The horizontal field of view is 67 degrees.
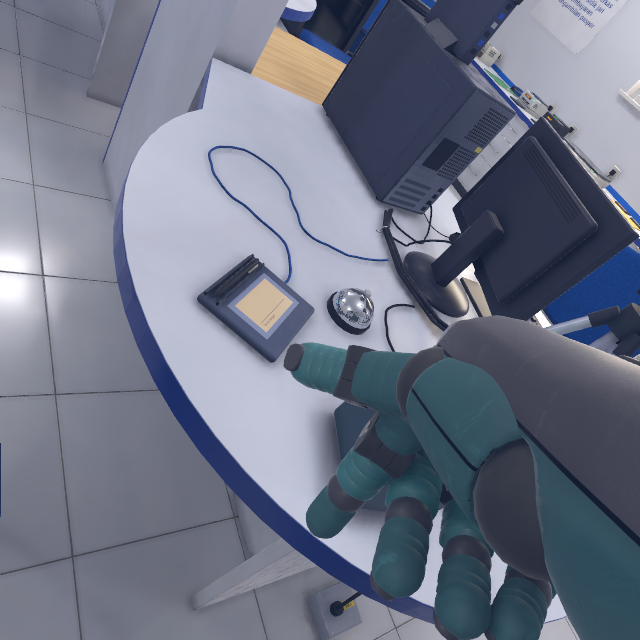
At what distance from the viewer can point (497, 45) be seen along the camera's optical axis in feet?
15.115

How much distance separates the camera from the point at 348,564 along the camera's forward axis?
1.818ft

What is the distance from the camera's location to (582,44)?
4006mm

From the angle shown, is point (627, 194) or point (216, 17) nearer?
point (216, 17)

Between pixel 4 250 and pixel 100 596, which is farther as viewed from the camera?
pixel 4 250

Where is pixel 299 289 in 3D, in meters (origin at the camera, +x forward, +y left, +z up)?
(0.817, 0.035, 0.052)

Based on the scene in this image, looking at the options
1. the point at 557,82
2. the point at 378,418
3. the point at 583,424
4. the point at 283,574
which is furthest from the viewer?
the point at 557,82

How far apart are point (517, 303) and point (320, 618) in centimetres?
94.4

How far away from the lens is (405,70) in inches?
46.02

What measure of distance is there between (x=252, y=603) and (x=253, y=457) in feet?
2.769

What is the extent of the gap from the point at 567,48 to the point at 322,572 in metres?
4.580

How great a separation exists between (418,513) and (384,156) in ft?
3.843

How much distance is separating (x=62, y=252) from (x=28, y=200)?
0.229m

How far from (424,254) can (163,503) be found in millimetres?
901

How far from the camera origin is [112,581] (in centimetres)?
106.6

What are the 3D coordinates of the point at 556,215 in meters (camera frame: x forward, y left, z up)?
(0.887, -0.434, 0.192)

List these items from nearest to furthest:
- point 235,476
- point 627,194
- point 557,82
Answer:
point 235,476 → point 627,194 → point 557,82

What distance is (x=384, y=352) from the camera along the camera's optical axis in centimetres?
14.0

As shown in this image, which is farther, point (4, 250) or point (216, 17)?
point (4, 250)

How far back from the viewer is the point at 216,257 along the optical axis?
2.452 ft

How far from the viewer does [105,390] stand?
1328mm

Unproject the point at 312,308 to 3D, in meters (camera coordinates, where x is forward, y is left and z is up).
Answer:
(0.782, 0.012, 0.019)

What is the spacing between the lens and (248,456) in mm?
563
